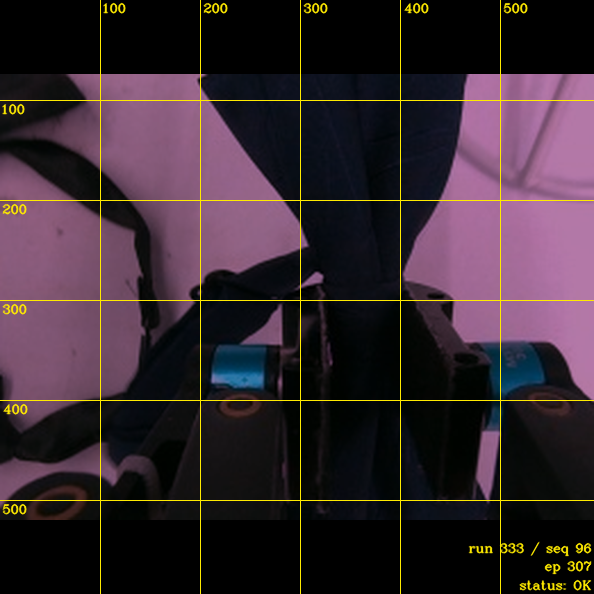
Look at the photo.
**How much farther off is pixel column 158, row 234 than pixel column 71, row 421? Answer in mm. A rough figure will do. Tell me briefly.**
About 25 mm.

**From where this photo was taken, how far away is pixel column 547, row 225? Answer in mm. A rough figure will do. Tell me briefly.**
189 mm or so.

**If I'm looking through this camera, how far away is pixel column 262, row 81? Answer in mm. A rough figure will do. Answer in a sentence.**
The depth is 72 mm.

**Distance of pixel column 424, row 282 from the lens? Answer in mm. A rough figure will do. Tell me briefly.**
180 mm.

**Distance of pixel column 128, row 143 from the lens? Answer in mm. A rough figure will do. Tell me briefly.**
About 184 mm.

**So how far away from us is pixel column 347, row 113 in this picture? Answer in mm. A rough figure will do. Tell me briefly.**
Approximately 75 mm.

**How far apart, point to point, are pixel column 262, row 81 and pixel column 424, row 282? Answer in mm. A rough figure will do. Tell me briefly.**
About 123 mm apart.

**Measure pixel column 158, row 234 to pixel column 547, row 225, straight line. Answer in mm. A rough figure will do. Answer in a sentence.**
I'd say 146 mm.

